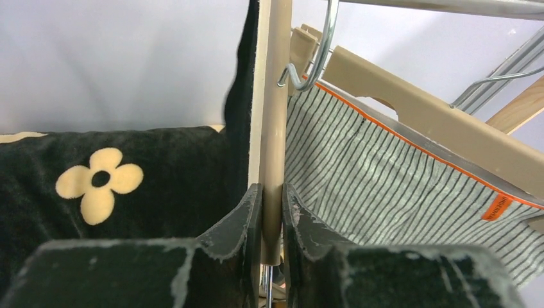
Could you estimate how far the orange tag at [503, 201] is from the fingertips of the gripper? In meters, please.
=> That's about 0.200 meters.
